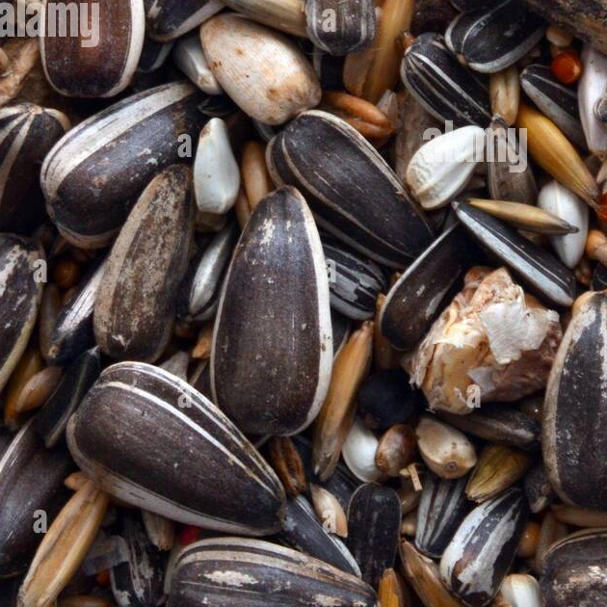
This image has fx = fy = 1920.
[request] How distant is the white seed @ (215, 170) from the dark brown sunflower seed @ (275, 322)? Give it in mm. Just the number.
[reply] 9
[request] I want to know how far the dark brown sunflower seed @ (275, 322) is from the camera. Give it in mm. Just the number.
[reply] 108
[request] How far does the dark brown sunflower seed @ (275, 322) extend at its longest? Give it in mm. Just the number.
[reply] 14
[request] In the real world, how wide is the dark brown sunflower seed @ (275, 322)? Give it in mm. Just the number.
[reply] 6
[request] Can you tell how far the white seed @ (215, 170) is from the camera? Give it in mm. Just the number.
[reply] 109
